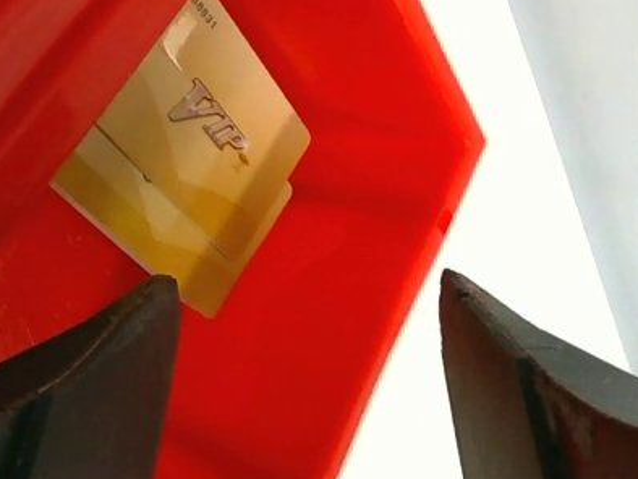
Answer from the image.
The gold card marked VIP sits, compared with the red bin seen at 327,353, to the left in the photo.
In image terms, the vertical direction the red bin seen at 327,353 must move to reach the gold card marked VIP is up.
